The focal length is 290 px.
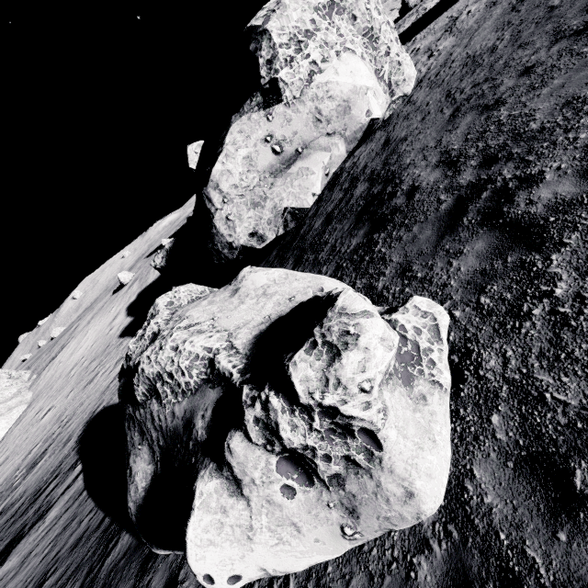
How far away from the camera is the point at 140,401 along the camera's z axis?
179 inches

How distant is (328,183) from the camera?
16.4m

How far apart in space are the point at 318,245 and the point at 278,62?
8.33 metres

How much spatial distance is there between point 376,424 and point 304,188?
12759mm

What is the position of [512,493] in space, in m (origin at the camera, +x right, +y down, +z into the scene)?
(1.66, 1.52, 2.24)

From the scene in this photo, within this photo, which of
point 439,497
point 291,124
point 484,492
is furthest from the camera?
point 291,124

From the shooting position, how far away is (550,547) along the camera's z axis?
1.92m

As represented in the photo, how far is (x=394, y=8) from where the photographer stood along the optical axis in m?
40.1

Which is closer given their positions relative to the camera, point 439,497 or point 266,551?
point 439,497

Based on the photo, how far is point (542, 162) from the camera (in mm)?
4676

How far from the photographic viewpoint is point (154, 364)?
4172 mm

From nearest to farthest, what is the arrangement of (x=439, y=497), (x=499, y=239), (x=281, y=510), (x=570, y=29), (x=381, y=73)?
(x=439, y=497)
(x=281, y=510)
(x=499, y=239)
(x=570, y=29)
(x=381, y=73)

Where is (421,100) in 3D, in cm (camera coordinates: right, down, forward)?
(573, -872, 1325)

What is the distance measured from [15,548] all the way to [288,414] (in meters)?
18.1

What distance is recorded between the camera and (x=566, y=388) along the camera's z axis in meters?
2.46

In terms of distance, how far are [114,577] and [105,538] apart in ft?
7.41

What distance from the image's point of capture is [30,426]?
28172 millimetres

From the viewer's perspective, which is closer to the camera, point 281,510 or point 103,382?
point 281,510

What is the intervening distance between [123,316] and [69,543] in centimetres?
2992

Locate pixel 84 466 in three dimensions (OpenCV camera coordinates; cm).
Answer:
(-1023, 843, 1439)

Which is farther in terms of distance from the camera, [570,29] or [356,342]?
[570,29]

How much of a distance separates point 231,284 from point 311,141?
1039cm

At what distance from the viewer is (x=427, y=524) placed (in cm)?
251
